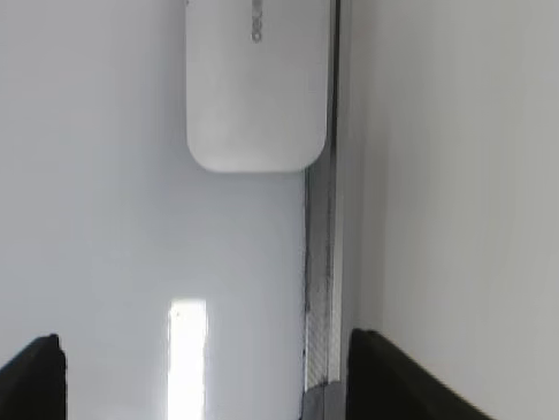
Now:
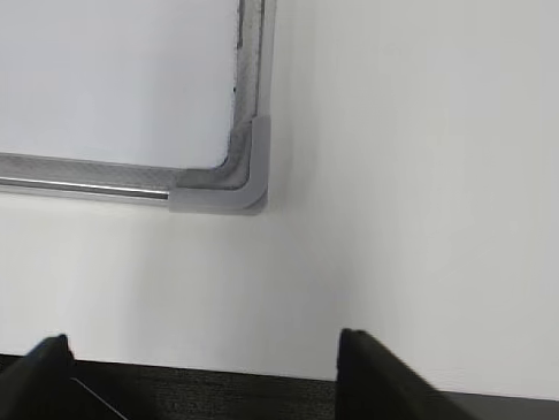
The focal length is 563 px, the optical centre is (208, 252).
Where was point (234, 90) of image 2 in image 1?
[303, 353]
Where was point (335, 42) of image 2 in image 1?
[404, 288]
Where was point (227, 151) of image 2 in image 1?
[300, 412]
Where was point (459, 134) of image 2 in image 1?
[535, 377]
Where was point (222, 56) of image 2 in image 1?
[290, 317]
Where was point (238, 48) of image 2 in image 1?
[306, 312]
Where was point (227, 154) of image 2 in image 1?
[300, 416]
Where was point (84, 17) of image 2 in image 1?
[152, 285]
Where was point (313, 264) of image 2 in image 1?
out of view
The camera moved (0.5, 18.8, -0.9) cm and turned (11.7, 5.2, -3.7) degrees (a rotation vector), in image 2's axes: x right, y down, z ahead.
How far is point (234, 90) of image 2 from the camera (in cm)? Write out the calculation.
Match in image 1: (303, 353)
Lens distortion: small
Corrected for the turn = (303, 353) rotated by (-11.7, -5.2, 3.7) degrees = (244, 481)
Parallax in y = 481 - 90 = 391 px
Pixels from centre = 481 - 252 = 229 px
Depth = (focal length * move down - pixels from centre * move ahead) / parallax = (563 * 18.8 - 229 * (-0.9)) / 391 = (10584.4 - (-206.1)) / 391 = 10790.5 / 391 = 27.6 cm
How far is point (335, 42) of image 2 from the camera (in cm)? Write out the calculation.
Match in image 1: (404, 288)
Lens distortion: small
Corrected for the turn = (404, 288) rotated by (-11.7, -5.2, 3.7) degrees = (348, 415)
Parallax in y = 415 - 42 = 373 px
Pixels from centre = 415 - 252 = 163 px
Depth = (focal length * move down - pixels from centre * move ahead) / parallax = (563 * 18.8 - 163 * (-0.9)) / 373 = (10584.4 - (-146.7)) / 373 = 10731.1 / 373 = 28.8 cm
